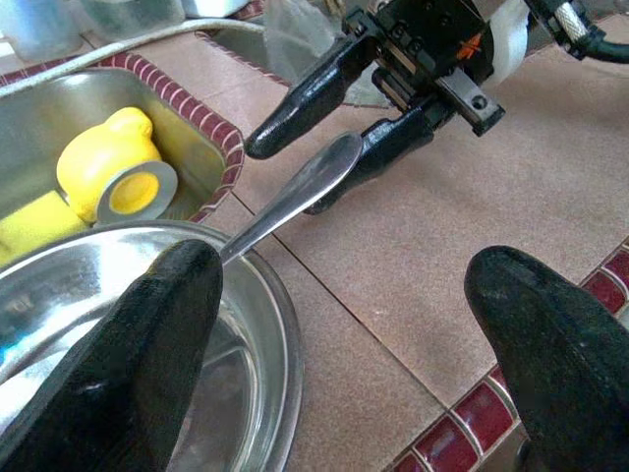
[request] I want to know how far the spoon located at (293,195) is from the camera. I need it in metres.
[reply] approx. 0.161m
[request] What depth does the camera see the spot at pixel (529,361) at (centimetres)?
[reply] approx. 7.5cm
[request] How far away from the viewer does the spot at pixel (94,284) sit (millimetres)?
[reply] approx. 182mm
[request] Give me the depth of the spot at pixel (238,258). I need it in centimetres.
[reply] approx. 16.1cm
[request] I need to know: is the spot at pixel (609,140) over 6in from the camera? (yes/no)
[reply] yes
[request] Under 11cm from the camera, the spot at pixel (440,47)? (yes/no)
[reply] no
